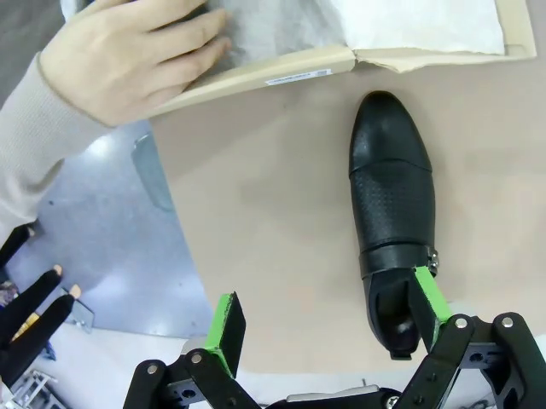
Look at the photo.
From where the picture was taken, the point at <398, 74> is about 276 millimeters away.
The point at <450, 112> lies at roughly 280 millimeters from the camera.
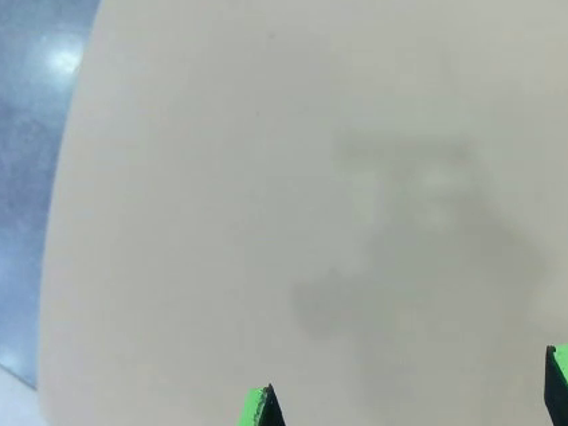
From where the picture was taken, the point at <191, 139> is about 354 millimeters away.
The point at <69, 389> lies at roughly 420 millimeters from the camera.
